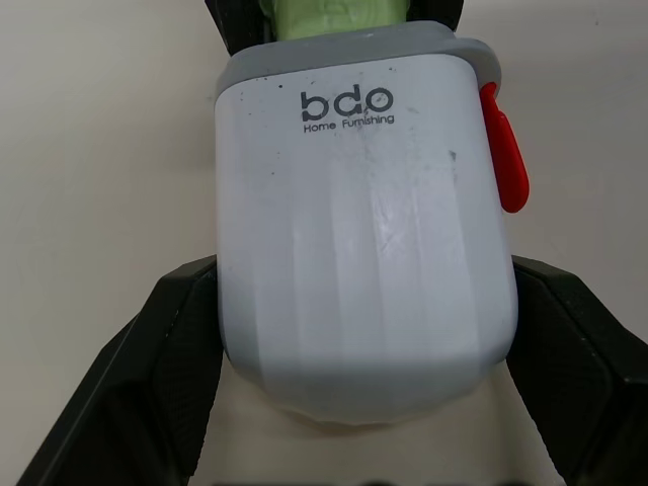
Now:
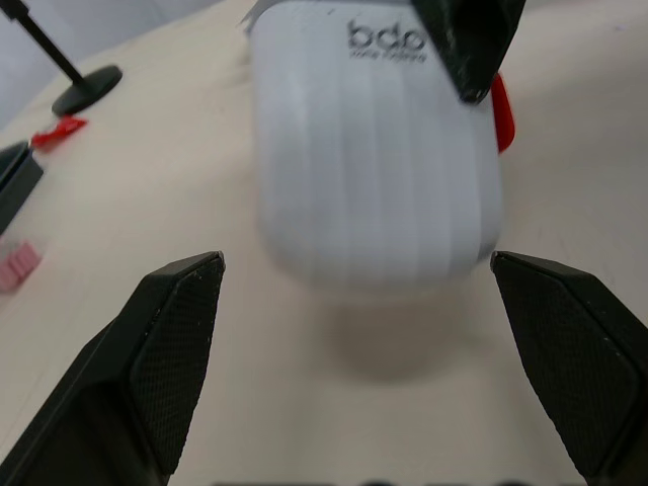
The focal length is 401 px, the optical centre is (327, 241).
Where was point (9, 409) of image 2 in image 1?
out of view
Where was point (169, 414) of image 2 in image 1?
on the gripper
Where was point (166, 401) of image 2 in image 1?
on the gripper
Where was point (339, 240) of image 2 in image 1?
moved
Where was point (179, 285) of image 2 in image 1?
on the gripper
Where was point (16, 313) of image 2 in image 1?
out of view
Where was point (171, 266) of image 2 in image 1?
on the gripper
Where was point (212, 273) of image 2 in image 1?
on the gripper
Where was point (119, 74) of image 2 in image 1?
out of view
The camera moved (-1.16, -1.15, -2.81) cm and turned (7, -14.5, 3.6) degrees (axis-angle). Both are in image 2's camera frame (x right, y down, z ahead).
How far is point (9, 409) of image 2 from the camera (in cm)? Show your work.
In image 1: out of view, so can't triangulate
Estimated depth ≈ 20.4 cm
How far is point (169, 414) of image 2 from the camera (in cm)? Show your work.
In image 1: it moves with the camera, so can't triangulate
Estimated depth ≈ 6.8 cm
